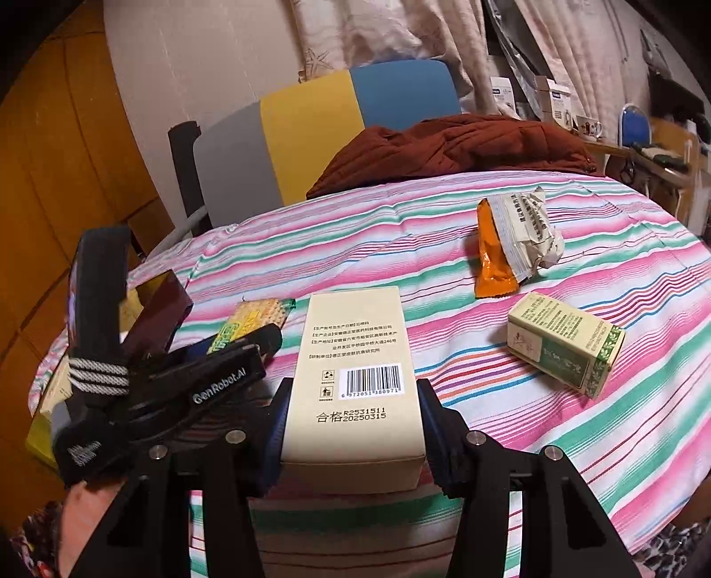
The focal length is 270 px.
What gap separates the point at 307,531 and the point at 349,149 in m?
0.57

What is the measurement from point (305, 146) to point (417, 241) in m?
0.83

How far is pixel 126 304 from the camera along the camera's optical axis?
0.746 feet

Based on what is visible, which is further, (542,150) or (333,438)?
(542,150)

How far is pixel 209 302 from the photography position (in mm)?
295

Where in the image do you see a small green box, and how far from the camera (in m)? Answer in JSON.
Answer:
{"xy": [565, 343], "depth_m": 0.108}

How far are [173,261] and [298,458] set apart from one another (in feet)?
1.81

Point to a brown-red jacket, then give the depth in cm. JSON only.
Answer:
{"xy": [461, 147], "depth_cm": 40.9}

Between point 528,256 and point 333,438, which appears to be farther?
point 528,256

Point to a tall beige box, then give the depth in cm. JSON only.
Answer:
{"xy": [353, 370], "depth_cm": 10.8}

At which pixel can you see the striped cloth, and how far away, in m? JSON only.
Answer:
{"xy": [444, 204], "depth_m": 0.342}

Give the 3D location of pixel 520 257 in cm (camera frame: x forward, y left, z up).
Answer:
(17.8, -12.6, 4.1)

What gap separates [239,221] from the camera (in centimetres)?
105.2

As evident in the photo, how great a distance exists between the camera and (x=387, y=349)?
0.377ft

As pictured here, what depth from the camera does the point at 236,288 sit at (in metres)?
0.30

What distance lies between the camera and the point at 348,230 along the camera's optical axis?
0.35m

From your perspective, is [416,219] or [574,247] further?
[416,219]

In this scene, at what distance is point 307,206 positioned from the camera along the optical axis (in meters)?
0.46

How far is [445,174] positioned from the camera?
44.1cm

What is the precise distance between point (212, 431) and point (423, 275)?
0.695 feet

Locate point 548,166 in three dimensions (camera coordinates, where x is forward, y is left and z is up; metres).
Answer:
(0.397, -0.400, 0.301)
